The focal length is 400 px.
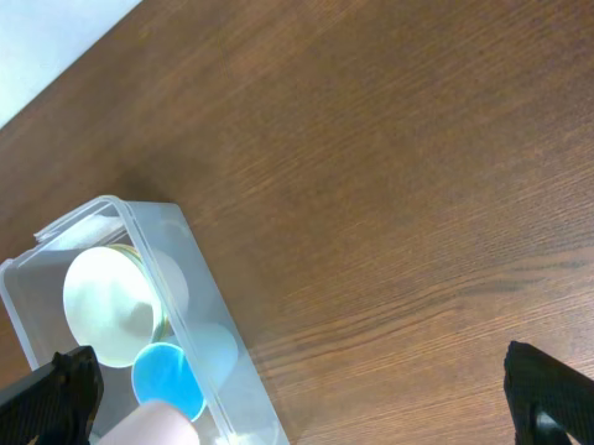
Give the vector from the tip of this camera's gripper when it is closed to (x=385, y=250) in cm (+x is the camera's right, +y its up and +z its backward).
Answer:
(8.1, 0.9, -26.8)

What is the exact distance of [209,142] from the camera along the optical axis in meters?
0.416

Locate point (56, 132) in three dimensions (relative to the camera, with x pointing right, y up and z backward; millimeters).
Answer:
(-298, 111, -490)

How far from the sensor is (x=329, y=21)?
1.186 feet

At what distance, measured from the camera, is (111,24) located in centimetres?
44.1

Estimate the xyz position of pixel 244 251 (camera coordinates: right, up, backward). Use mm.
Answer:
(-54, -30, -413)

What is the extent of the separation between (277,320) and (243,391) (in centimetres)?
7.4

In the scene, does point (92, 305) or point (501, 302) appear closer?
point (501, 302)

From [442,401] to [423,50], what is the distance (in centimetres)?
30.6

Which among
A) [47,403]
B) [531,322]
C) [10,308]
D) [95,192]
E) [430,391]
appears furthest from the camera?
[95,192]

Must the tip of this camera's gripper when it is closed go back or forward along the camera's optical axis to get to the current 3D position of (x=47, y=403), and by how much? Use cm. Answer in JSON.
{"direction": "back", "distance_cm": 1.9}

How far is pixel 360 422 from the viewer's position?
38.5cm

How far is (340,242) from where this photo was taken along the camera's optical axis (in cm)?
37.7

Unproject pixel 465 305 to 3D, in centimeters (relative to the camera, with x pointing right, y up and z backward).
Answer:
(14.4, -7.1, -34.3)

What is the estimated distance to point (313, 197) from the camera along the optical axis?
0.381 metres

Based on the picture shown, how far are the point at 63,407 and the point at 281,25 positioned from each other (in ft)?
1.225

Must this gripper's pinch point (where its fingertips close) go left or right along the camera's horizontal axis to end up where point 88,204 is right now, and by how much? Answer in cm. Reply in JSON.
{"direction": "left", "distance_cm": 18.5}

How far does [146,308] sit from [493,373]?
34.2 centimetres

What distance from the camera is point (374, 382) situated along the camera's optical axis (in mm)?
378

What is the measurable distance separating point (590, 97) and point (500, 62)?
7.0 centimetres

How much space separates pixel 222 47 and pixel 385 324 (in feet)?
1.027

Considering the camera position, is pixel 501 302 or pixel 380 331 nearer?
pixel 501 302

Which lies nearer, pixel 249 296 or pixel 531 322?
pixel 531 322

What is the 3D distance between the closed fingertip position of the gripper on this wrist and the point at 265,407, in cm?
34.8

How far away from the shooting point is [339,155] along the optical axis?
0.369m

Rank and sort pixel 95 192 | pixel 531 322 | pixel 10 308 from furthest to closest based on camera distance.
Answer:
pixel 95 192
pixel 10 308
pixel 531 322

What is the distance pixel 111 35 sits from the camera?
0.447 m
